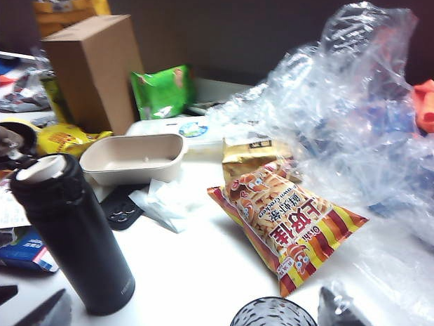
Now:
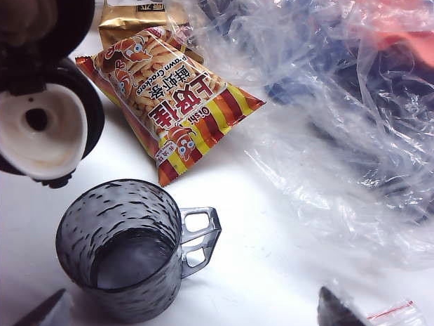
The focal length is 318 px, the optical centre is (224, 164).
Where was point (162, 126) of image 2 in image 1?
[281, 244]
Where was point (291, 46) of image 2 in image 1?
[389, 175]
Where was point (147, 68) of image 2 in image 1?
[266, 197]
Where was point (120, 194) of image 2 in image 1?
[263, 309]
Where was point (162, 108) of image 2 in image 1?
[280, 229]
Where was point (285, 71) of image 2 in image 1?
[384, 193]
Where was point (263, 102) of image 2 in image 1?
[367, 219]
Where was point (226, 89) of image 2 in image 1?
[332, 210]
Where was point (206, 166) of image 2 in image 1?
[319, 278]
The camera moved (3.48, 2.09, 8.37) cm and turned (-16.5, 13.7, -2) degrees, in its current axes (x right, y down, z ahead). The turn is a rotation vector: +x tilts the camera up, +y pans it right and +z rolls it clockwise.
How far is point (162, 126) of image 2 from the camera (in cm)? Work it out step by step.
In image 1: (281, 244)
Lens distortion: small
Without the rotation = (281, 244) rotated by (16.5, -13.7, 2) degrees = (202, 151)
Disparity in x = 202 - 162 = 40 px
Pixels from centre = 202 - 224 = -22 px
Depth = (focal length × move right - pixels from centre × move ahead) / disparity = (318 × 3.48 - (-22) × 8.37) / 40 = (1106.64 - (-184.14)) / 40 = 1290.78 / 40 = 32.3 cm
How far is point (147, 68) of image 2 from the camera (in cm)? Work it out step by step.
In image 1: (266, 197)
Lens distortion: small
Without the rotation = (266, 197) rotated by (16.5, -13.7, 2) degrees = (190, 104)
Disparity in x = 190 - 147 = 43 px
Pixels from centre = 190 - 224 = -34 px
Depth = (focal length × move right - pixels from centre × move ahead) / disparity = (318 × 3.48 - (-34) × 8.37) / 43 = (1106.64 - (-284.58)) / 43 = 1391.22 / 43 = 32.4 cm
